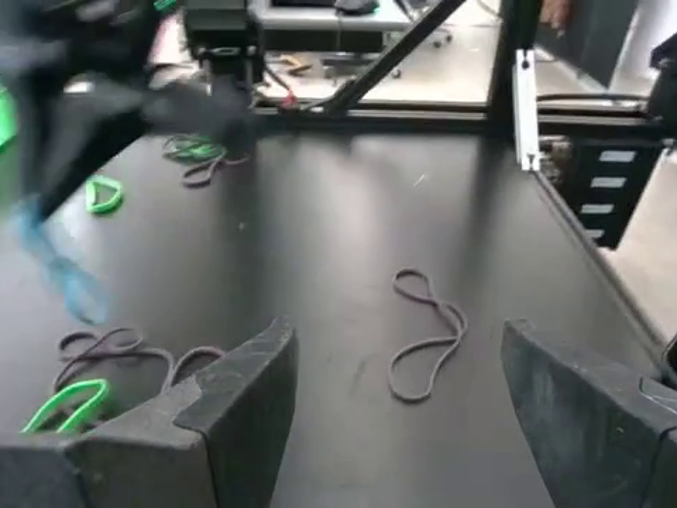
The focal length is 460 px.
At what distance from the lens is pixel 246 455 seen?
2.87 inches

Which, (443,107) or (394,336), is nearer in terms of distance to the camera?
(394,336)

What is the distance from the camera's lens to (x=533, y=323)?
32.1 centimetres

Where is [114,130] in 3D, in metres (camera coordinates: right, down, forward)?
(-0.116, -0.064, 0.243)

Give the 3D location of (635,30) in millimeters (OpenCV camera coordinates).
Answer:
(2269, -1708, 3364)

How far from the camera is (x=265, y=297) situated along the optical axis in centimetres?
33.9

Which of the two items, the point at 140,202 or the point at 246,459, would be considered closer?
the point at 246,459

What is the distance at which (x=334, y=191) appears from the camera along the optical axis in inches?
18.60

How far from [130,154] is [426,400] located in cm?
44.2

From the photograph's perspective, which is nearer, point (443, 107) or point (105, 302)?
point (105, 302)

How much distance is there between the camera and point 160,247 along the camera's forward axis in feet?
1.274

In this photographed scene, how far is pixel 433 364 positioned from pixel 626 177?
1.754 ft

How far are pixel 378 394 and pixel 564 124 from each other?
0.516m

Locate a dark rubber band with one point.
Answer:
(456, 337)

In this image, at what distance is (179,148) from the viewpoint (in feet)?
1.803

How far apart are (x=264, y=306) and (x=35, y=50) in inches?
7.66

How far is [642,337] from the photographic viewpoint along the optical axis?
311 millimetres

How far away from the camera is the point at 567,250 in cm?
39.5
